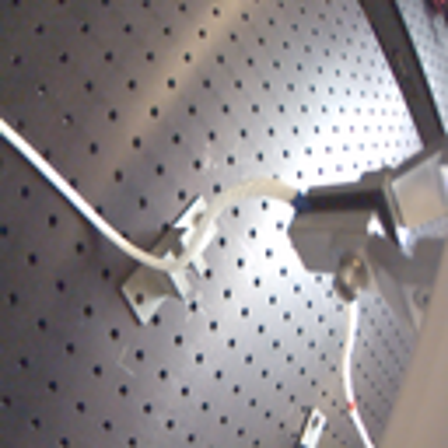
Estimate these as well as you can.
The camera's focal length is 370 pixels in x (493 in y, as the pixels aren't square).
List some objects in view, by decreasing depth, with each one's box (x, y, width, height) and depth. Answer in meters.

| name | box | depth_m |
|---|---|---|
| black metal bar | [360, 0, 84, 147] | 0.517 |
| small metal bracket | [122, 196, 95, 130] | 0.274 |

